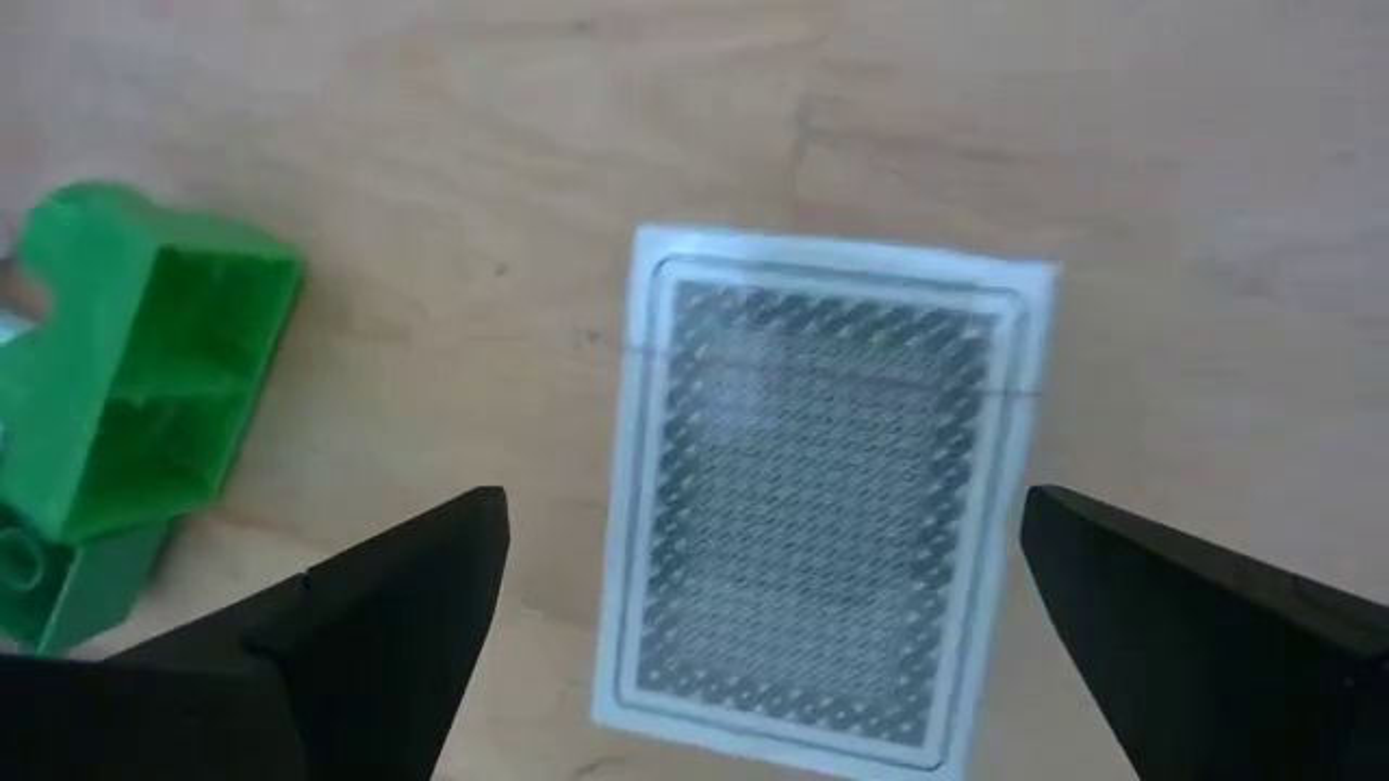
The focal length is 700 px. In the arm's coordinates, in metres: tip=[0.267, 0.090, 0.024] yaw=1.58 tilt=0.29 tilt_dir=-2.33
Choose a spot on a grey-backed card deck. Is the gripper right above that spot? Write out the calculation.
Grey-backed card deck: at (821, 497)
Spot straight below the gripper: (772, 492)
Offset right in the image ≈ 0.008 m
Offset up in the image ≈ 0.000 m
Image right, in the arm's axes = (cos(yaw), sin(yaw)) = (cos(1.58), sin(1.58)) = (-0.009, 1.000)
Image up, in the arm's axes = (-sin(yaw), cos(yaw)) = (-1.000, -0.009)
Move = offset right × image right + offset up × image up = 0.008 × (-0.009, 1.000) + 0.000 × (-1.000, -0.009) = (0.000, 0.008) m
New position = tip + move = (0.267, 0.090) + (0.000, 0.008) = (0.267, 0.098) m
Length of the move = √(0.000² + 0.008²) = 0.008 m
Lined up (within 0.02 m)? 0.008 < 0.02, so yes
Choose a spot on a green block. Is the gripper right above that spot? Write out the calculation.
Green block: at (120, 413)
Spot straight below the gripper: (772, 492)
Offset right in the image ≈ -0.123 m
Offset up in the image ≈ 0.010 m
Image right, in the arm's axes = (cos(yaw), sin(yaw)) = (cos(1.58), sin(1.58)) = (-0.009, 1.000)
Image up, in the arm's axes = (-sin(yaw), cos(yaw)) = (-1.000, -0.009)
Move = offset right × image right + offset up × image up = -0.123 × (-0.009, 1.000) + 0.010 × (-1.000, -0.009) = (-0.009, -0.123) m
New position = tip + move = (0.267, 0.090) + (-0.009, -0.123) = (0.258, -0.033) m
Length of the move = √((-0.009)² + (-0.123)²) = 0.123 m
Lined up (within 0.02 m)? 0.123 ≥ 0.02, so no
